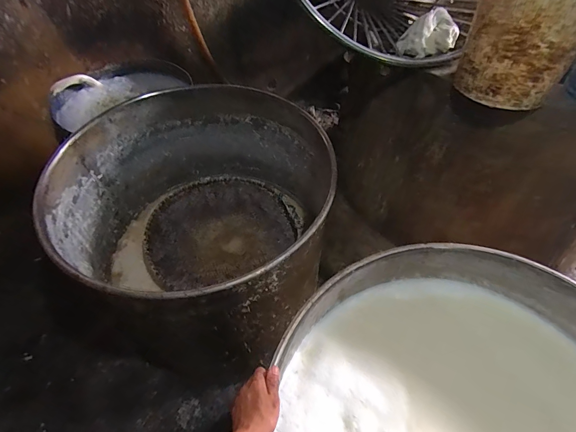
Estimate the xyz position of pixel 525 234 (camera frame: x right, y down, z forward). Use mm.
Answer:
(882, 68, 1275)

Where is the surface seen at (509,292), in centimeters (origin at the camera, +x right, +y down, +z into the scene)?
(50.3, 17.5, 78.2)

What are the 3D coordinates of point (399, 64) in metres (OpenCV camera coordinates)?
(0.359, -0.487, 1.103)

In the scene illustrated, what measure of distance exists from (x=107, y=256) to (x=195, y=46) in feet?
4.710

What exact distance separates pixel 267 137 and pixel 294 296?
60.0cm

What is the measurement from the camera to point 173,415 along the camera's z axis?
4.080ft

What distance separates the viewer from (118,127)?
3.762 ft

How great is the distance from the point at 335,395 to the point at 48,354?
1252mm

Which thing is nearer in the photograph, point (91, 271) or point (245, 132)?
point (91, 271)

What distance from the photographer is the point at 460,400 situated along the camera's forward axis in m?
0.693

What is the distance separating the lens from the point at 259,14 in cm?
210.3

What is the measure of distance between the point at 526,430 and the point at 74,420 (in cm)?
139.5

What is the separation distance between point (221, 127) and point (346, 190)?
0.656 meters

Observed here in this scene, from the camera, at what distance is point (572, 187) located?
3.672ft

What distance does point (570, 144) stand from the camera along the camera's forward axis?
1.020 metres

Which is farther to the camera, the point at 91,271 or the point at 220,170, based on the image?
the point at 220,170

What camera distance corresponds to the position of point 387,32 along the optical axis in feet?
4.096

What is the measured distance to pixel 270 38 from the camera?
7.329 ft

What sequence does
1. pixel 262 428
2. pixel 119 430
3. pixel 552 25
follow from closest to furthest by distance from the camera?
pixel 262 428 → pixel 552 25 → pixel 119 430

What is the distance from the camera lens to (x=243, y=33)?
2.109 m

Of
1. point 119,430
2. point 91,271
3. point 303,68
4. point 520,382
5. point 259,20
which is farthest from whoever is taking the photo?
point 303,68

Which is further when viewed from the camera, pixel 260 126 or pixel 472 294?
pixel 260 126

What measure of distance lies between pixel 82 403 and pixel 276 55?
218.1cm
